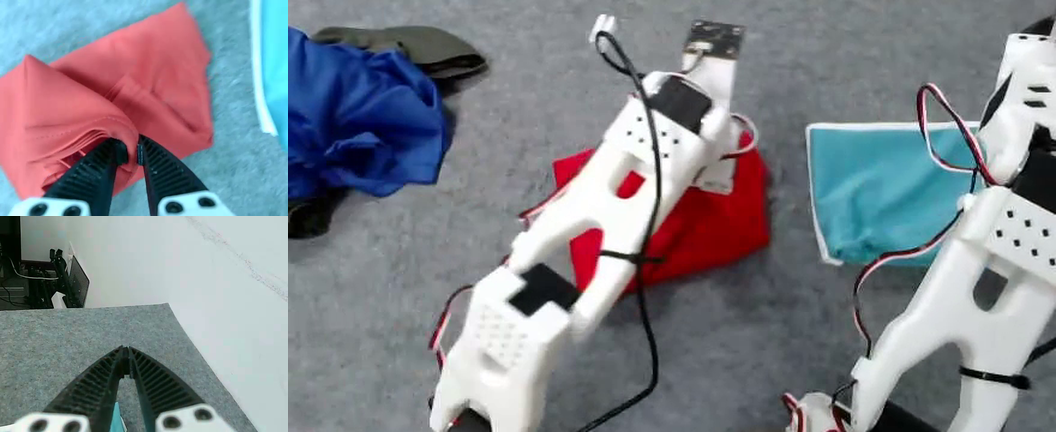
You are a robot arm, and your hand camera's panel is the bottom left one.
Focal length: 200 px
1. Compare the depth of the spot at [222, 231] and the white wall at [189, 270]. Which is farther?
the white wall at [189, 270]
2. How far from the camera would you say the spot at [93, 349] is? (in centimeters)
40.4 cm
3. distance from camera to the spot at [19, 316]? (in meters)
0.401 m
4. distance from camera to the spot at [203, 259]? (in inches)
18.3 in
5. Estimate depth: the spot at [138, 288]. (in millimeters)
698 mm
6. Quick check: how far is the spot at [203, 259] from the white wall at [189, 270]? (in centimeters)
4.6 cm
